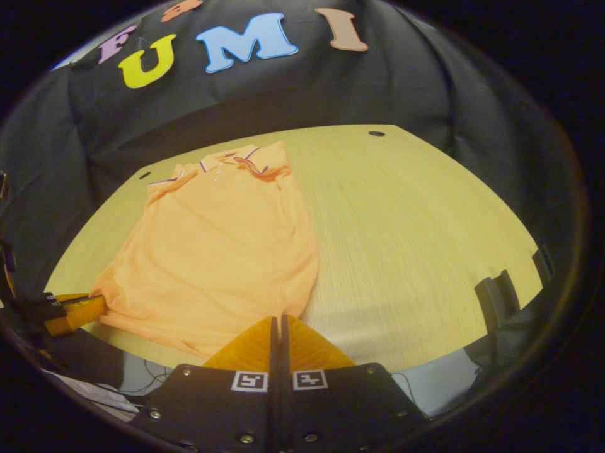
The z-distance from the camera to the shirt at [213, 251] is 24.3 centimetres.
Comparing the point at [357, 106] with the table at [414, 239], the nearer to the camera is the table at [414, 239].
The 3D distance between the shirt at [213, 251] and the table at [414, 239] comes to 26.0 centimetres.
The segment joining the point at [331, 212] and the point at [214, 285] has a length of 18.8 centimetres.
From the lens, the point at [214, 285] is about 20.2 centimetres away.
